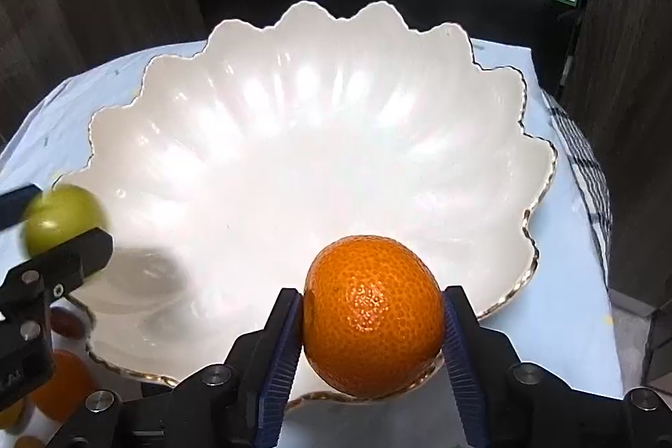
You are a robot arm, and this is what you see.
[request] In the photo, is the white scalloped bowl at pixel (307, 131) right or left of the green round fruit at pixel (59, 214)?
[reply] right
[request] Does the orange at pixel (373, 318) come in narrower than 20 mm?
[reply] no
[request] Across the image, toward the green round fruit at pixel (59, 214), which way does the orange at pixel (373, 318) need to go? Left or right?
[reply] left
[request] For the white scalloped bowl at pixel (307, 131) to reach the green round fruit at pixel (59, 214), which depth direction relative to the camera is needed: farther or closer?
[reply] closer
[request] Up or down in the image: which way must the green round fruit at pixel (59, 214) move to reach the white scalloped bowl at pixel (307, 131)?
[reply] up
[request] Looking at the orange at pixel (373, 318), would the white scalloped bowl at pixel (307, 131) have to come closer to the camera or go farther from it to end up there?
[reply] closer
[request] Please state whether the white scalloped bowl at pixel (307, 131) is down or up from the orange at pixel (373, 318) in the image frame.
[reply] up
